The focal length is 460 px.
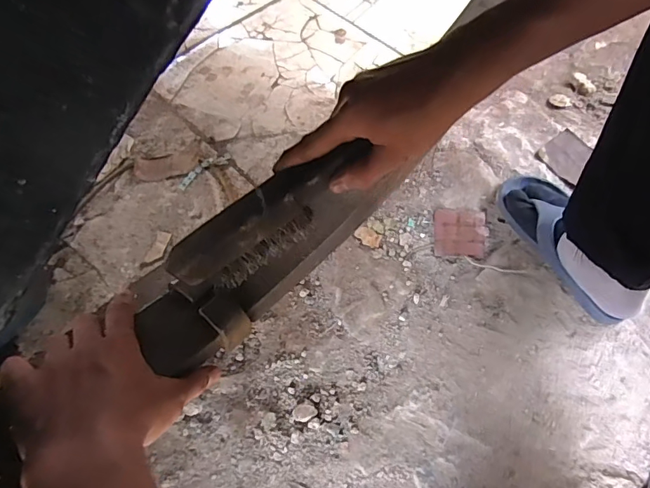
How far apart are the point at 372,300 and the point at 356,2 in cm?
72.3

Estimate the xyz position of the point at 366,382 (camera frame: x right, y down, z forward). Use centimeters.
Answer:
(5.6, 18.5, 61.2)

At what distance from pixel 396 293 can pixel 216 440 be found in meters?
0.300

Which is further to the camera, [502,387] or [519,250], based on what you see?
[519,250]

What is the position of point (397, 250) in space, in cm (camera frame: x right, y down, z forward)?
(11.2, 1.0, 69.3)

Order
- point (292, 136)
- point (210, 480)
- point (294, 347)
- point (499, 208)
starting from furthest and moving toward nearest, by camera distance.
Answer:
point (292, 136) > point (499, 208) > point (294, 347) > point (210, 480)

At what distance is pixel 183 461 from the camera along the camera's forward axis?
0.574 metres

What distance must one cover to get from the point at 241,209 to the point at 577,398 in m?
0.498

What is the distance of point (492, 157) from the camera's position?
740 mm

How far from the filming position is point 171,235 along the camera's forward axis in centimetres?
74.3

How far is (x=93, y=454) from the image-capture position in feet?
0.800

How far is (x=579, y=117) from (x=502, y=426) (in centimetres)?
56.8

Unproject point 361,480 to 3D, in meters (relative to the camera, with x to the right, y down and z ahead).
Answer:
(0.045, 0.289, 0.562)

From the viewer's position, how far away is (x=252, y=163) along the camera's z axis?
80.7 cm

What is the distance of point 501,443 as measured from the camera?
0.559 m

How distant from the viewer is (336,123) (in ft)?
1.087

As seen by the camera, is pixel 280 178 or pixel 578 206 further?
pixel 578 206

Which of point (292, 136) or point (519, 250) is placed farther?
point (292, 136)

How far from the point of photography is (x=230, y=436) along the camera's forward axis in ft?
1.907

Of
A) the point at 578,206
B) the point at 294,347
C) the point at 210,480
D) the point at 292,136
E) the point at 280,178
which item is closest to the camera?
the point at 280,178

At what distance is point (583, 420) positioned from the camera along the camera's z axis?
1.833 feet

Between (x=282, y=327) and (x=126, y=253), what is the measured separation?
0.920 feet

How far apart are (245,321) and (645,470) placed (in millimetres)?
525
